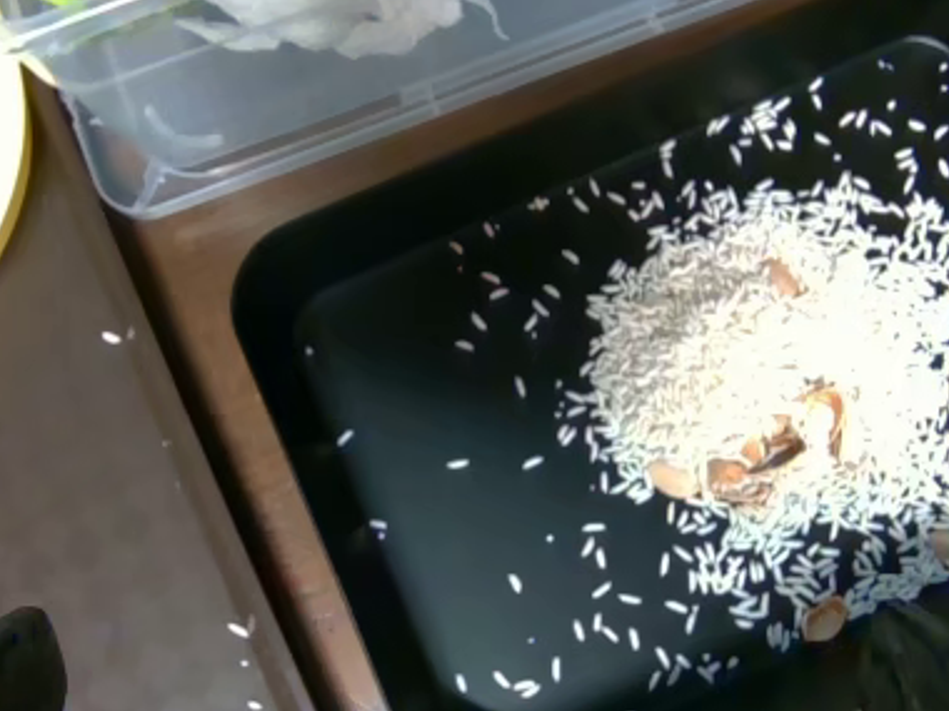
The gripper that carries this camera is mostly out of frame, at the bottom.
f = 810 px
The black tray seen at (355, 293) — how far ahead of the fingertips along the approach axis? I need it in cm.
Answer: 19.0
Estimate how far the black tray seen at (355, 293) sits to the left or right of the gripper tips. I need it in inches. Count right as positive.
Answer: -1.2
